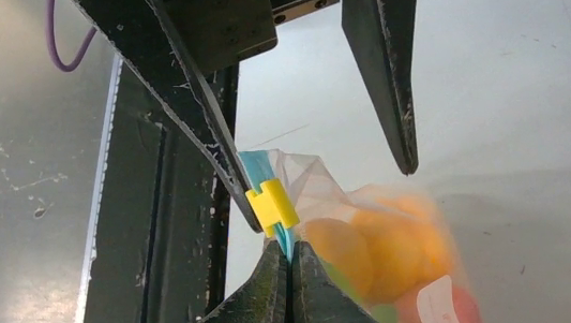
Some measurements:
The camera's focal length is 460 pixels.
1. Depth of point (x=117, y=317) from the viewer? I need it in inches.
About 15.9 inches.
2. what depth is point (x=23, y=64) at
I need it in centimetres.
It's 54.5 centimetres away.
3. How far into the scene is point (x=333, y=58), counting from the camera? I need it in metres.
I'd say 0.452 metres.
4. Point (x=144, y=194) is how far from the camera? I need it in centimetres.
44.2 centimetres.
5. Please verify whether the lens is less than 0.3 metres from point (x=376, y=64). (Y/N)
Y
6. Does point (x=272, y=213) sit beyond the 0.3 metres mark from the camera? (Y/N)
N
